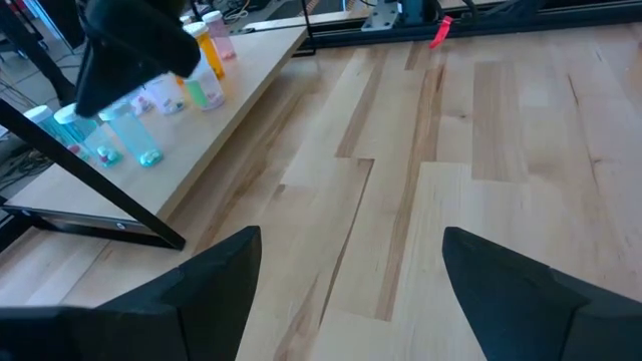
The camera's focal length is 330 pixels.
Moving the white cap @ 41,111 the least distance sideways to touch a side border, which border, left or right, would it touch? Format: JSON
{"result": "left"}
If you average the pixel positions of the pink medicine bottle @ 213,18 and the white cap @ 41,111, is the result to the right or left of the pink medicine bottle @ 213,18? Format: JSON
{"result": "left"}
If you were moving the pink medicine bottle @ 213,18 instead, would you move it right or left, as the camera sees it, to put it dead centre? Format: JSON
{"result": "right"}
